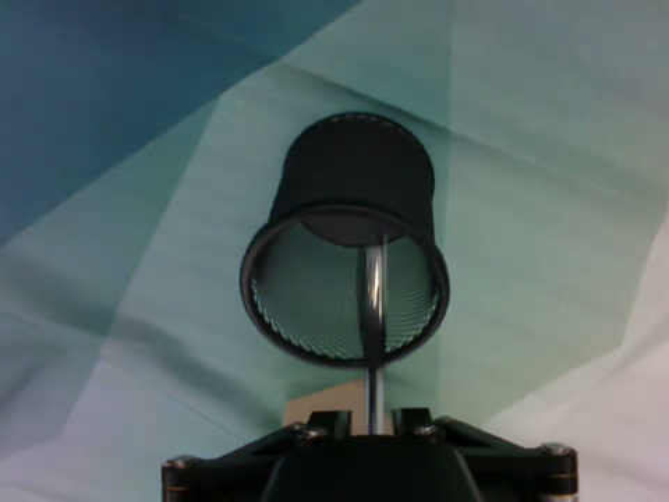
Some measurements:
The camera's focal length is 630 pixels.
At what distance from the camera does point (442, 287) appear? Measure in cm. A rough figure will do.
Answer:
about 26 cm
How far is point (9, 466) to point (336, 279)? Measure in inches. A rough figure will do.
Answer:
about 14 in
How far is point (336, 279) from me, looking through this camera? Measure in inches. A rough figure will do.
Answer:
about 14 in
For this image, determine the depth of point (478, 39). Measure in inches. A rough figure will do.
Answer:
about 12 in
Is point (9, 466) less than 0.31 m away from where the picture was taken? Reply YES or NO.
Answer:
NO
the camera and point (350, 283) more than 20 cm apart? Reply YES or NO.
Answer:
YES
